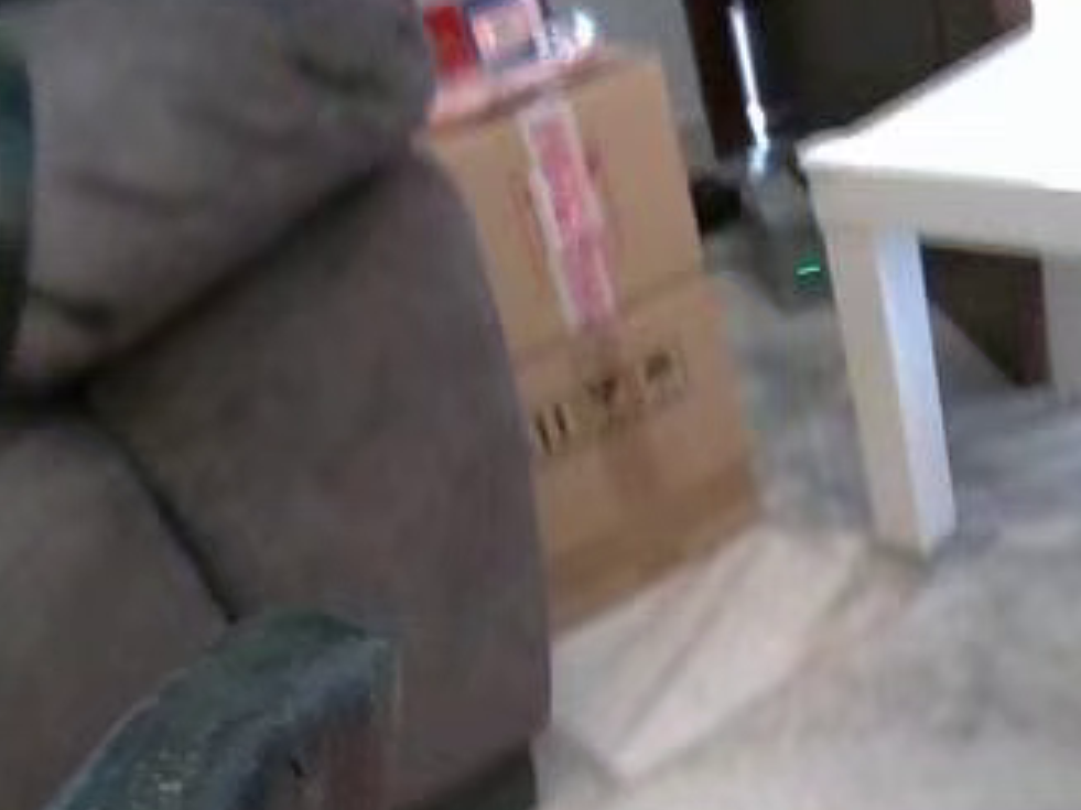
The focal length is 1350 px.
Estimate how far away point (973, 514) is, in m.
1.14
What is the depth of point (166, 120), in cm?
62.0
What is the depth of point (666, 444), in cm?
111.4
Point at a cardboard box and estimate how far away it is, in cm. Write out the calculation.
Pixel: (639, 226)
Edge pixels: (542, 97), (627, 313)
Span in pixels = sqrt((627 - 542)^2 + (313 - 97)^2) = 232 px
Real span ≈ 17.2 cm
Distance from the camera = focal length * real span / span in pixels = 1350 * 17.2 / 232 = 100.1 cm
